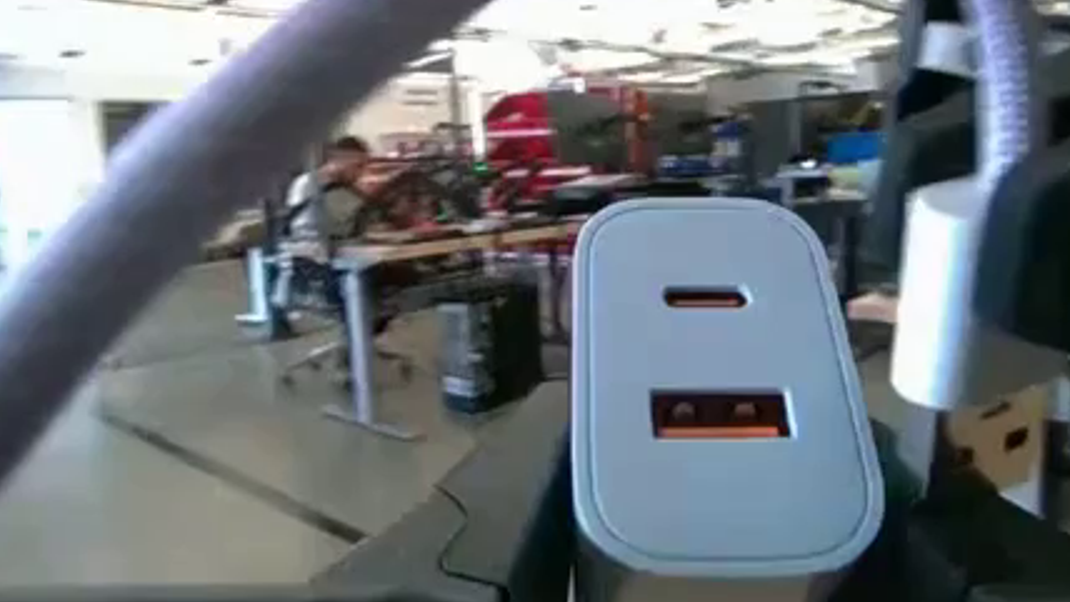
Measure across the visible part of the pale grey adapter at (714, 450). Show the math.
True size: about 2.7 cm
Edge pixels: (574, 450), (874, 452)
Apparent size = sqrt((874 - 574)^2 + (452 - 450)^2) = 300 px
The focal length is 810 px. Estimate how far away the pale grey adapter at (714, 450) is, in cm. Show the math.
Depth = focal length * true size / apparent size = 810 * 2.7 / 300 = 7.3 cm
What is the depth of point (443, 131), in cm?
447.9
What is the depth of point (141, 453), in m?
3.199
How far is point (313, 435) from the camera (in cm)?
330.9
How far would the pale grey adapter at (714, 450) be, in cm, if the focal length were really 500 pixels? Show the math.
Depth = focal length * true size / apparent size = 500 * 2.7 / 300 = 4.5 cm
